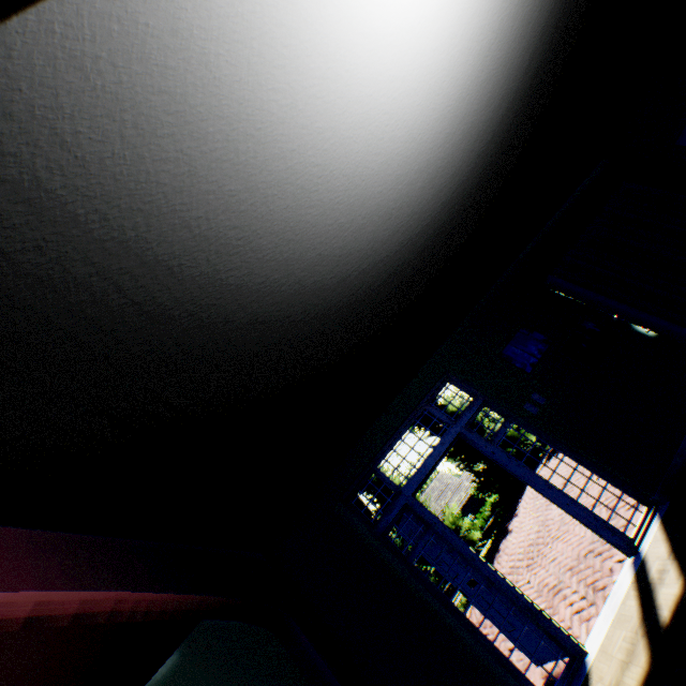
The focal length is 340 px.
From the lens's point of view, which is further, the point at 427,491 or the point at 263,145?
the point at 427,491

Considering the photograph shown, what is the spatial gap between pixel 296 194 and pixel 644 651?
4.39 metres

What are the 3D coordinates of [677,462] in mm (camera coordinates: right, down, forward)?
(4013, 1432, 4109)

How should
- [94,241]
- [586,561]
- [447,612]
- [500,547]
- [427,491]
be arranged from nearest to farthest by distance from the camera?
[94,241] < [447,612] < [586,561] < [500,547] < [427,491]

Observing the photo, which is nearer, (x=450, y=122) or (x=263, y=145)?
(x=263, y=145)

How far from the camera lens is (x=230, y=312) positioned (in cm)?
208

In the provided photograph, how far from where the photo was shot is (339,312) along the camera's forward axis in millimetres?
2934

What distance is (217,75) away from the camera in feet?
4.59

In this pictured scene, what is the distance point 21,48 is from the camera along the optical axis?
101 centimetres

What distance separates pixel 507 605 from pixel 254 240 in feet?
16.4

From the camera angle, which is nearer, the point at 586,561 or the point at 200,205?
the point at 200,205

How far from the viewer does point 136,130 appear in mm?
1300

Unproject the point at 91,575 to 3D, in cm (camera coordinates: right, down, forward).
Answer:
(-140, 129, 191)

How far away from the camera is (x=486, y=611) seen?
4582mm

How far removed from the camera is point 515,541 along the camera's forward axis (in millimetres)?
9797

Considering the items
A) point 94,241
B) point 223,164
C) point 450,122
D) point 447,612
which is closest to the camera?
point 94,241

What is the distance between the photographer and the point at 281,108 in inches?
65.6

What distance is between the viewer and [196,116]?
142 cm

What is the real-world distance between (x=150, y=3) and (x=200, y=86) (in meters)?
0.26

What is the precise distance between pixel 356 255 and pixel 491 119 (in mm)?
1905

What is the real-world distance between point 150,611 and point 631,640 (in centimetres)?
395

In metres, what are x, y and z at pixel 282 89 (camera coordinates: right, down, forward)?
(-0.29, -1.20, 1.62)

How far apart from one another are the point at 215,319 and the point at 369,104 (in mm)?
1569
